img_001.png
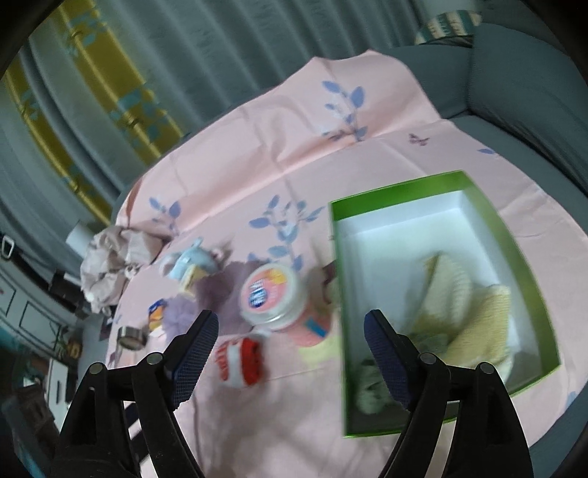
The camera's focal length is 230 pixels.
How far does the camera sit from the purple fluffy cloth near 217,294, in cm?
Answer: 34.1 cm.
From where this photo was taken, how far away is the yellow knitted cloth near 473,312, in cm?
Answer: 15.4 cm.
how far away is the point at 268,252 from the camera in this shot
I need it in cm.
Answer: 39.3 cm.
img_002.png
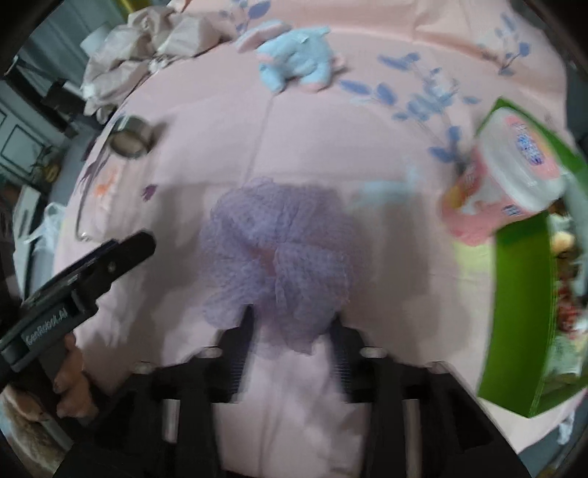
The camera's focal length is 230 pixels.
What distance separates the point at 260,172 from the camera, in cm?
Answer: 19.8 cm.
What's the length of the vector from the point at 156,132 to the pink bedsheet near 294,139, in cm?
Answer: 20.8 cm.
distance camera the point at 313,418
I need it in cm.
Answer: 13.4 cm.
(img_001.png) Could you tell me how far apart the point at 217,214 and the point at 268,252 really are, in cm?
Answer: 26.9 cm.
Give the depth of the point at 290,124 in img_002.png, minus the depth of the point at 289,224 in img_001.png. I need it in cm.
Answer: -20.2 cm.
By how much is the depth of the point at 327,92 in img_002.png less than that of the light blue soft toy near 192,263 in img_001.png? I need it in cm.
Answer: 15.0 cm.
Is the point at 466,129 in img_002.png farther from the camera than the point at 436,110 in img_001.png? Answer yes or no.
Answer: No.
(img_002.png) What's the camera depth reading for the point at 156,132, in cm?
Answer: 24.7 cm.
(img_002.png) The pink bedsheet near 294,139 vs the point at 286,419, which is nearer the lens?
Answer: The point at 286,419.
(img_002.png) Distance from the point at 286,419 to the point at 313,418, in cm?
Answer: 2.0 cm.
